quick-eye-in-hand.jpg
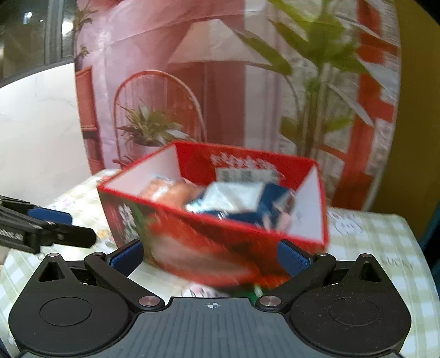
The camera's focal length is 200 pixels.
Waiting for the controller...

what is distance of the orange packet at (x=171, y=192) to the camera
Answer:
Around 323mm
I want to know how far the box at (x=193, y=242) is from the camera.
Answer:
Around 229mm
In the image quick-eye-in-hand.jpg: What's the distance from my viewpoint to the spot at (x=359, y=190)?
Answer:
Around 446mm
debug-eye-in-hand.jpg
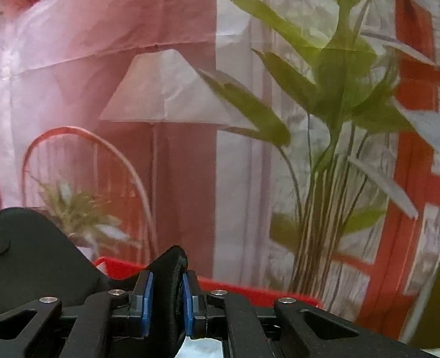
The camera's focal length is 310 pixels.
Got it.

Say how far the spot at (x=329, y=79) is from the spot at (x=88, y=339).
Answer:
Around 449mm
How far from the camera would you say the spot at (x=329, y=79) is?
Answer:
Around 424mm
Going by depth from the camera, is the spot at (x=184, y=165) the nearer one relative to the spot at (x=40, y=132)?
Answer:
Yes
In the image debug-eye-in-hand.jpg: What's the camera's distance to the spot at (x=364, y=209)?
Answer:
Around 450mm
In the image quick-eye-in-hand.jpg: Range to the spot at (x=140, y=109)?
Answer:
Around 611mm
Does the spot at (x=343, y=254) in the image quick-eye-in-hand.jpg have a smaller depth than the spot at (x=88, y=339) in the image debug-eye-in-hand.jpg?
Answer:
No
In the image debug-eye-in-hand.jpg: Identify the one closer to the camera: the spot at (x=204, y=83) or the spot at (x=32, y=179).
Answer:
The spot at (x=204, y=83)
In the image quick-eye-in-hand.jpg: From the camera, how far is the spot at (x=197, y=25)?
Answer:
Around 406mm
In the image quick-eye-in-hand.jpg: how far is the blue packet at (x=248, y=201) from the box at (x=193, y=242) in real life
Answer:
Around 104mm
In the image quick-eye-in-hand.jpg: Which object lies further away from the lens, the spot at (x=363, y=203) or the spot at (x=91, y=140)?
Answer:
The spot at (x=91, y=140)
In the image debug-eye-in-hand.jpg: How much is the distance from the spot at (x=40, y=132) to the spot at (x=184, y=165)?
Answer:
Around 366mm
